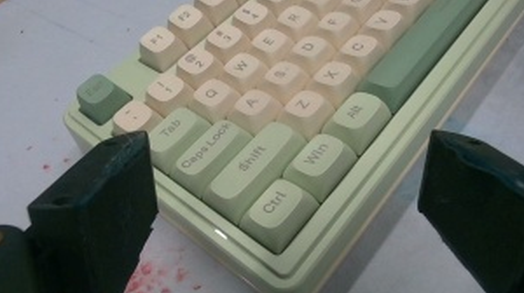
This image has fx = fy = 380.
Q1. Trimming the image from the top edge downward, which of the Ctrl key at (285, 206) or the space bar stays visible longer?
A1. the Ctrl key

Q2. Sweeping sideways from the photo's centre, which direction gets you to the edge without ever passing the space bar, right or left?
A2. left

Q3. If a text caption were centered exactly between the Ctrl key at (285, 206) and the space bar, on which side of the caption would the space bar be: left or right?
A3. right

